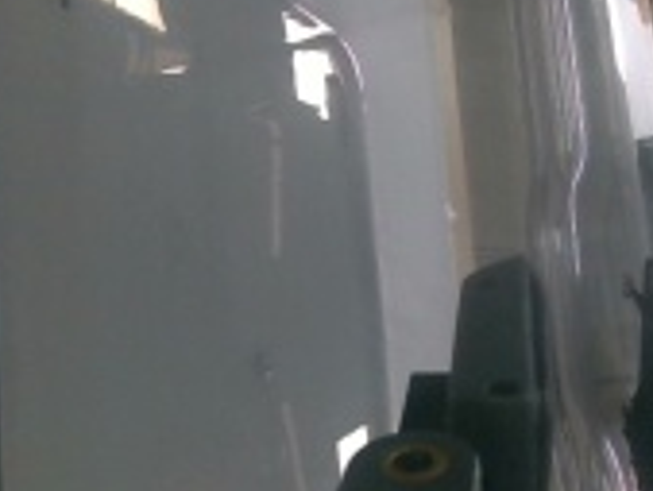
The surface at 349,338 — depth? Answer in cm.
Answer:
27.3 cm
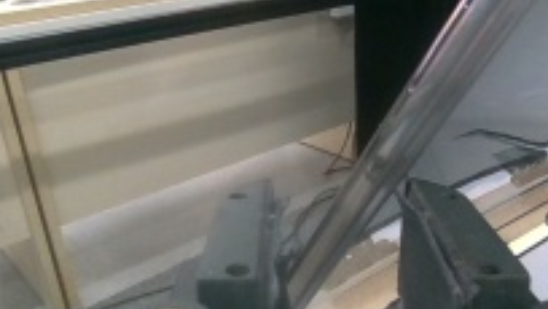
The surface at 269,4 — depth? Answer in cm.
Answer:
111.2 cm
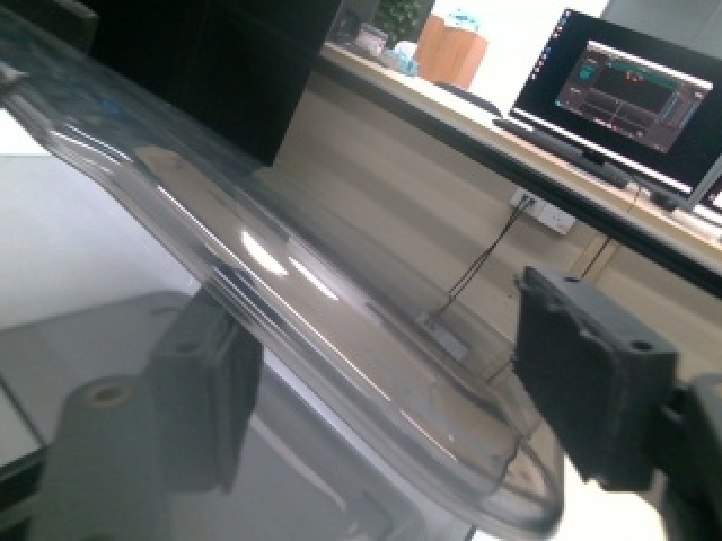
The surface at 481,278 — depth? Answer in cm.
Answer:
145.4 cm
